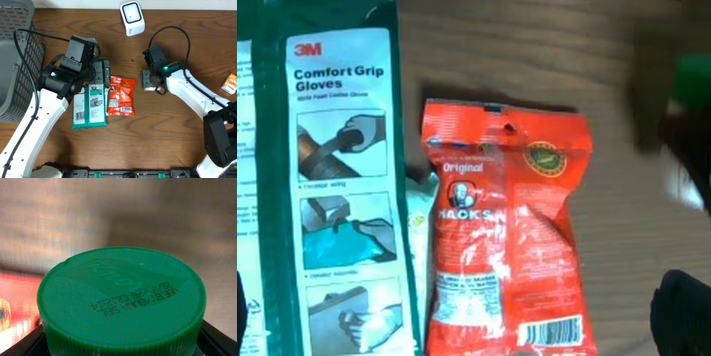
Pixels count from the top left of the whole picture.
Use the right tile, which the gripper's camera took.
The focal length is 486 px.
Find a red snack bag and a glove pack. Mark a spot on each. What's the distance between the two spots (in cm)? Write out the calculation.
Red snack bag: at (498, 228), depth ≈ 29.2 cm
Glove pack: at (324, 155), depth ≈ 27.0 cm
Difference in the image plane ≈ 10.9 cm
Depth difference = 29.2 - 27.0 = 2.2 cm
Distance = √(difference in the image plane² + depth difference²) = √(10.9² + 2.2²) = 11.1 cm
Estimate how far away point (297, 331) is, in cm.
26.2
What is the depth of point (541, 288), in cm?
29.9
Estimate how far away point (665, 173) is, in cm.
35.5
